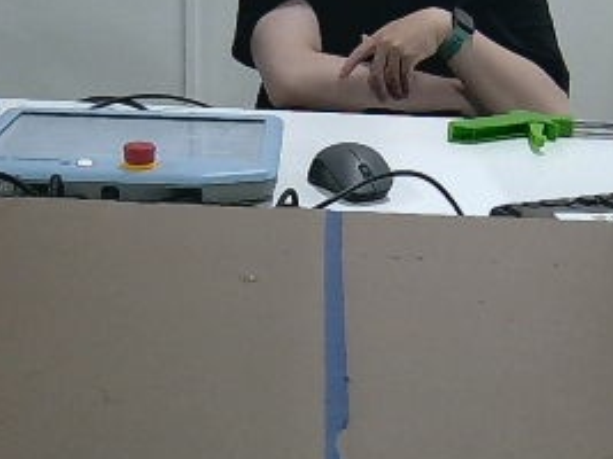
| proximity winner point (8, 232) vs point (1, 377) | point (1, 377) |
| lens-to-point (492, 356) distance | 48.2 centimetres |
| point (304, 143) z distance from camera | 120.0 centimetres |
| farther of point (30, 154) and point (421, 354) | point (30, 154) |
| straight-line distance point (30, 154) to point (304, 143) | 31.5 centimetres |
